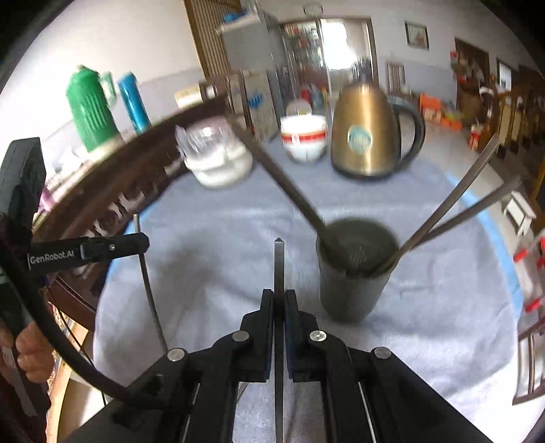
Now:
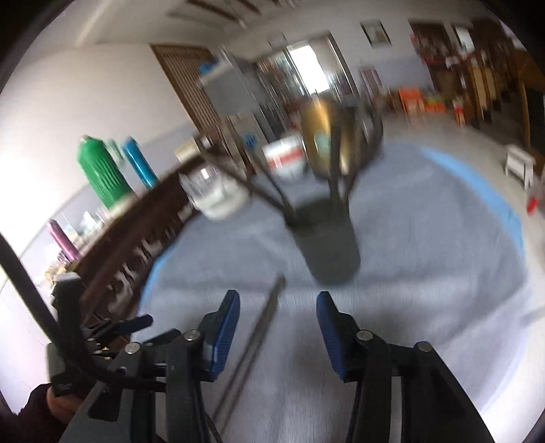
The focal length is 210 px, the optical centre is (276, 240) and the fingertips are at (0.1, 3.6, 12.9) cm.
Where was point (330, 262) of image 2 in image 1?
[351, 305]
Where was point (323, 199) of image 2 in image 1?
[359, 220]
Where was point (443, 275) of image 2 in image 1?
[450, 335]
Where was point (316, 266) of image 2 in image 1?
[329, 299]
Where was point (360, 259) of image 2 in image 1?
[377, 300]
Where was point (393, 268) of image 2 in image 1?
[408, 314]
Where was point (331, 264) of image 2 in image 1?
[350, 306]
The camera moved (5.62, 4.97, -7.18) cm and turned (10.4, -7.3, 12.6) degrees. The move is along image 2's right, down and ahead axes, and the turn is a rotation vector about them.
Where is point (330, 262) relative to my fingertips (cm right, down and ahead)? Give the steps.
Same point in image 1: (351, 305)
Lens distortion: too large to triangulate
Depth by eye ≈ 23.5 cm
Right of the camera ≈ 6.3 cm
Down from the camera ≈ 2.6 cm
From the fingertips = (right, down, depth) − fingertips = (6.3, 2.6, 23.5) − (0.1, 3.6, 12.9) = (6.2, -1.0, 10.6) cm
Would the fingertips close on that exact spot? no
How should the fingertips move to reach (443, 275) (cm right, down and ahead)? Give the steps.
Same point in image 1: (450, 335)
Lens distortion: too large to triangulate
Depth by eye ≈ 19.5 cm
Right of the camera ≈ 20.7 cm
Down from the camera ≈ 4.4 cm
From the fingertips = (right, down, depth) − fingertips = (20.7, 4.4, 19.5) − (0.1, 3.6, 12.9) = (20.6, 0.8, 6.6) cm
Would the fingertips close on that exact spot? no
